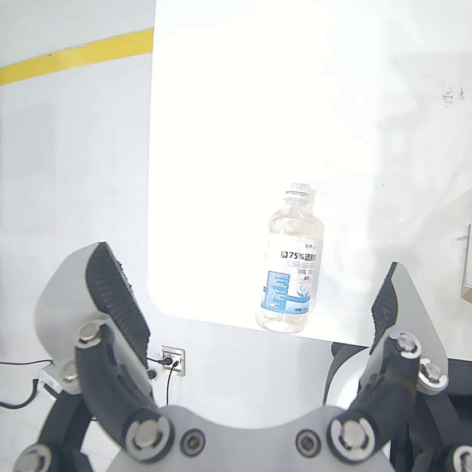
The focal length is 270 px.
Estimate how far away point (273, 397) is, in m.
1.020
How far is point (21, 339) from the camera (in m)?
1.365
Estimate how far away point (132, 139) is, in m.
1.106
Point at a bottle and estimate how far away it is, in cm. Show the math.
Location: (292, 262)
Edge pixels: (282, 331), (302, 183)
Span in the image = √((302 - 282)² + (331 - 183)²) = 149 px
Physical span ≈ 17.8 cm
Depth = focal length × physical span / span in the image = 270 × 17.8 / 149 = 32.3 cm
